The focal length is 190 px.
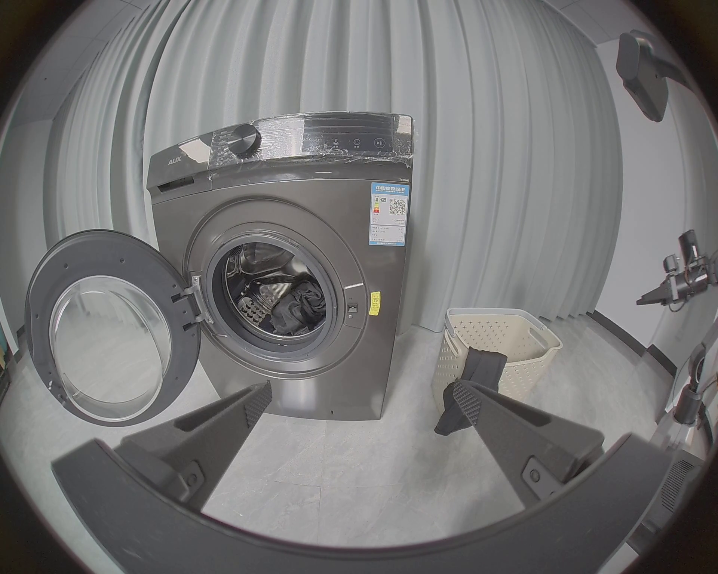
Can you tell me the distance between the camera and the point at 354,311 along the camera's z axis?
0.413m

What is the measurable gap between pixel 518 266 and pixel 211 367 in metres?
1.560

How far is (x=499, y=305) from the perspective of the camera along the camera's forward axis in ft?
3.330

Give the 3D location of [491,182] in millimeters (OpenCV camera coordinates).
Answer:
(640, -496, 757)

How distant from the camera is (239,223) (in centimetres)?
34.3

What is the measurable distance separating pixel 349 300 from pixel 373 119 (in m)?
0.344

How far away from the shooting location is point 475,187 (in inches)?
31.88

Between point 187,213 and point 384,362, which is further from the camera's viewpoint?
point 384,362

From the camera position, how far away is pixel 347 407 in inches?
21.63

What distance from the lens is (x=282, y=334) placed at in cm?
53.9

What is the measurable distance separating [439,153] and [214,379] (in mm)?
1301

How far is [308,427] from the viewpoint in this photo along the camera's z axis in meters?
0.564

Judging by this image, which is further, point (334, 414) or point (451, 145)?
point (451, 145)

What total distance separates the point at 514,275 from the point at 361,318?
112.7 cm

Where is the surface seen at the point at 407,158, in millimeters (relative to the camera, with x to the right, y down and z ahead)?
(80, -209, 281)

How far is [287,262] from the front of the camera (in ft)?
2.195

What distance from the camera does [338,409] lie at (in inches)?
21.77

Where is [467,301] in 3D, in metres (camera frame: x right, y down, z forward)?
(0.611, 0.089, 1.009)

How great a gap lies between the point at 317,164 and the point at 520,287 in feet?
4.289

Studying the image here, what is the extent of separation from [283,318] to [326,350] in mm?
184

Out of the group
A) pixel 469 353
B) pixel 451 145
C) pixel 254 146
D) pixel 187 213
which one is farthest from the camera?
pixel 451 145

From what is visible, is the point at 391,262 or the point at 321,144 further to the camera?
the point at 391,262

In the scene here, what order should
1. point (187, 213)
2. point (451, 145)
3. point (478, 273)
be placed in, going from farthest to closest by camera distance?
point (478, 273), point (451, 145), point (187, 213)
